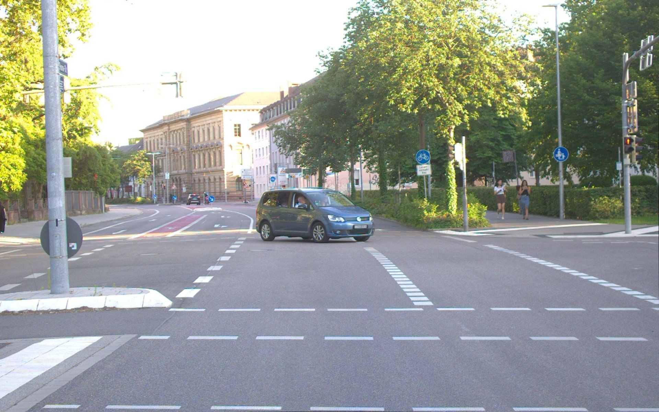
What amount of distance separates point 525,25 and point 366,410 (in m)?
35.4

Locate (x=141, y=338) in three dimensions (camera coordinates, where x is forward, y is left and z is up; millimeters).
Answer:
(12154, 1918, -1396)

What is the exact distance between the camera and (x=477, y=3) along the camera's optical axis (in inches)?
1698

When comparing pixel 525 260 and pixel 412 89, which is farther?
pixel 412 89

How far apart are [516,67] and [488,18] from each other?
2.32 m

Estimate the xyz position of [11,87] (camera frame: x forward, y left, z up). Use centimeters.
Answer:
(3995, 1072, 386)

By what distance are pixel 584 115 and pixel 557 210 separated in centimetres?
637

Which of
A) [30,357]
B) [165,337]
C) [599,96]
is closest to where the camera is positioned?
[30,357]

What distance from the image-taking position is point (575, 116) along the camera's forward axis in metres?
52.3

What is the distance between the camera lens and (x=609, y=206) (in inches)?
1746

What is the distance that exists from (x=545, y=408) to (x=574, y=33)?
4840 cm

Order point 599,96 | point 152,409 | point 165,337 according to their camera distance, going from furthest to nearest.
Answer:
point 599,96
point 165,337
point 152,409

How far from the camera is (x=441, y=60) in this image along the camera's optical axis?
42.6 metres

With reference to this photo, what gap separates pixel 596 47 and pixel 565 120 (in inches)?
265

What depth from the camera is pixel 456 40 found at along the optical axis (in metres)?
40.3

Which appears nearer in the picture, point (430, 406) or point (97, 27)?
point (430, 406)

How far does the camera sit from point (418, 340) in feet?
39.7

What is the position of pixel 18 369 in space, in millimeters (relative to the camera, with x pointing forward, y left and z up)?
(10015, 2633, -1421)

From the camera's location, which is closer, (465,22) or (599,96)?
(465,22)

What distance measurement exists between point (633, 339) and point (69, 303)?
24.1 feet

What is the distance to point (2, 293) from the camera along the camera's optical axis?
19.2m

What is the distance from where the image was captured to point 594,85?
4599 cm

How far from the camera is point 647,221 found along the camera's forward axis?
41.7 metres
